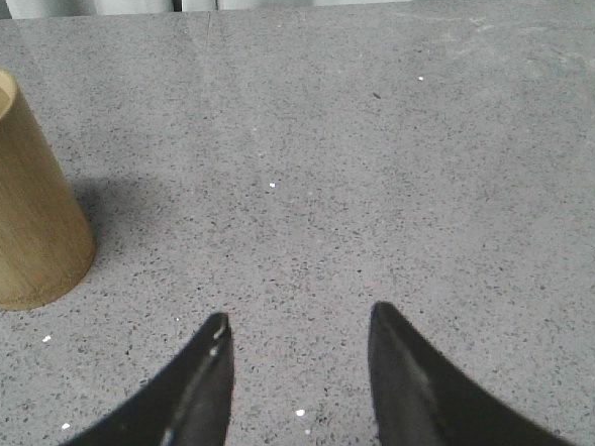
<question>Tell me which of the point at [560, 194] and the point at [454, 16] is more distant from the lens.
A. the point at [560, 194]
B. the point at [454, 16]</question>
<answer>B</answer>
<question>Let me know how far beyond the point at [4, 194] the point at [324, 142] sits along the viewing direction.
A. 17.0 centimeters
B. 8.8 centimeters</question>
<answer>A</answer>
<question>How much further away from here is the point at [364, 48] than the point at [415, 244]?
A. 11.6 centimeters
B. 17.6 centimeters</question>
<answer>B</answer>
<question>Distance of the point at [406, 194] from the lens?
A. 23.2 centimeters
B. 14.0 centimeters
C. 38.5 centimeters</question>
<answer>C</answer>
